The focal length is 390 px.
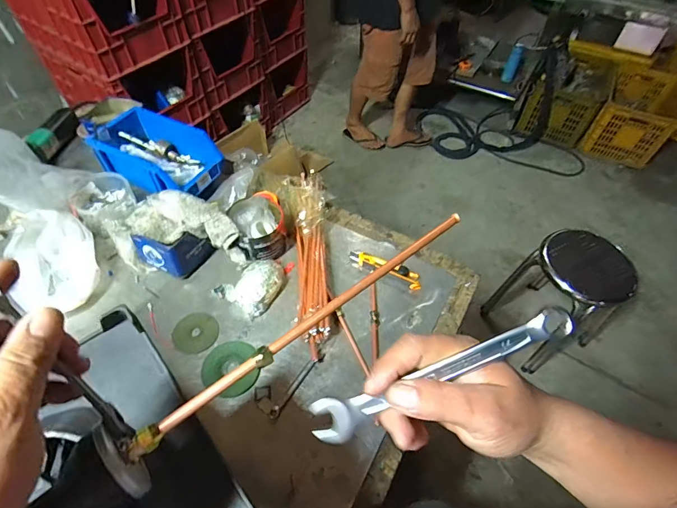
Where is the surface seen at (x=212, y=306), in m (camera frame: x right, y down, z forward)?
(-0.244, 0.102, 0.744)

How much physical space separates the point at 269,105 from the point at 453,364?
2.19 meters

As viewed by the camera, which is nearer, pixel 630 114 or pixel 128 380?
pixel 128 380

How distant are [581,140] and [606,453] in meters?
2.46

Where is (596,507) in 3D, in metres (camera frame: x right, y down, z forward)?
(0.200, 0.197, 0.299)

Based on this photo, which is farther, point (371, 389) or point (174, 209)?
point (174, 209)

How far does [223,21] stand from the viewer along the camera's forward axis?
65.81 inches

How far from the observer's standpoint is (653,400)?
4.560ft

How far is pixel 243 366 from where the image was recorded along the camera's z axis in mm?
266

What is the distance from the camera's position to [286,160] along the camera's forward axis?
74.60 inches

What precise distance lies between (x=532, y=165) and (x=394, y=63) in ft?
3.06

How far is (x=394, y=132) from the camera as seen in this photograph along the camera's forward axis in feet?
7.23

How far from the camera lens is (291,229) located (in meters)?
0.86

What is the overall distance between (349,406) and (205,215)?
1.842 feet

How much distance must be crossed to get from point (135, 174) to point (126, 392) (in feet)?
2.30

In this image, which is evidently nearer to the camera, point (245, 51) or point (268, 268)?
point (268, 268)

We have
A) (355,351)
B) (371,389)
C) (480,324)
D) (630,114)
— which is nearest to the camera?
(371,389)

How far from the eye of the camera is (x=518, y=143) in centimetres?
238.5

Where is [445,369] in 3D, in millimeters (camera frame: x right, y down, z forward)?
(70, 75, 251)

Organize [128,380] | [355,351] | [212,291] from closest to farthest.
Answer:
1. [128,380]
2. [355,351]
3. [212,291]

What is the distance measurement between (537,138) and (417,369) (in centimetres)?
245.1

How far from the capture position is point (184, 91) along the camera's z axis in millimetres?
1684

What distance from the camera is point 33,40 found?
4.922 ft
